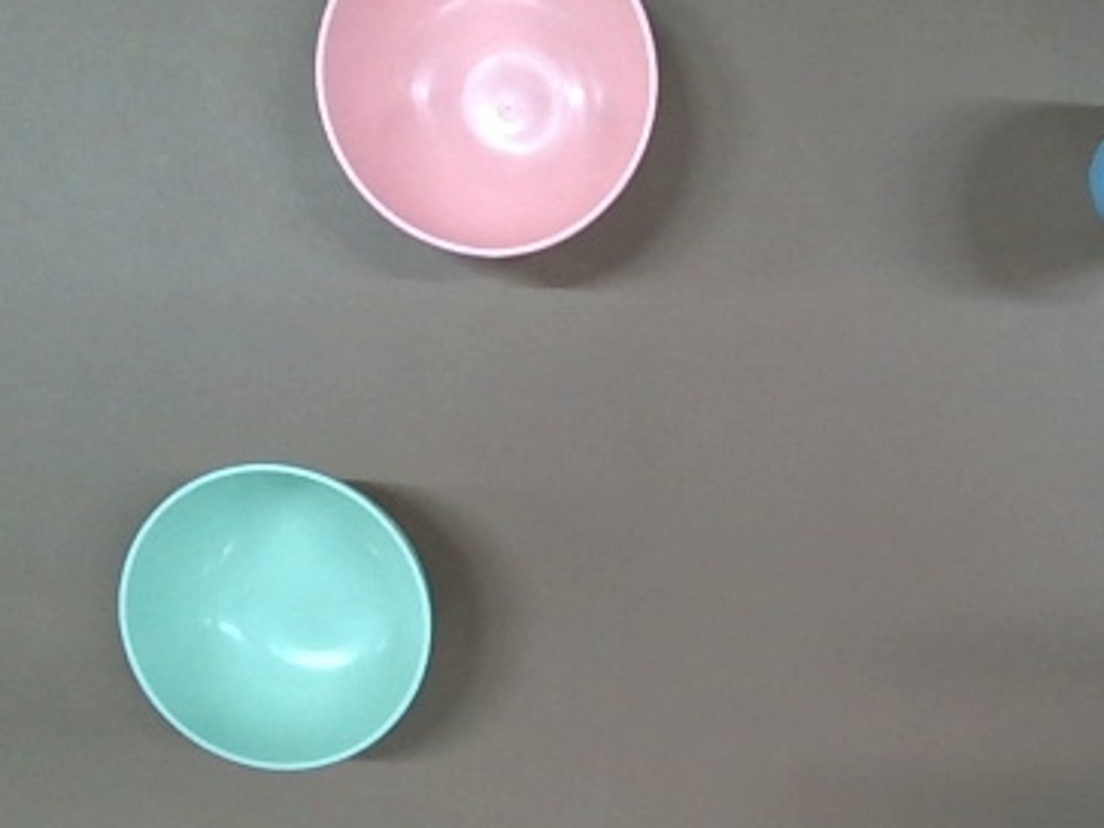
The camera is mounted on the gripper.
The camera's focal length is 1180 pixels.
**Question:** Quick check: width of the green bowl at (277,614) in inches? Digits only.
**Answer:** 5.2

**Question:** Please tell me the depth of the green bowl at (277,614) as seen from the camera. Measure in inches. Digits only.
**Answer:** 21.7

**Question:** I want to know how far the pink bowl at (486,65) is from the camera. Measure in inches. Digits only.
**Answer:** 19.6

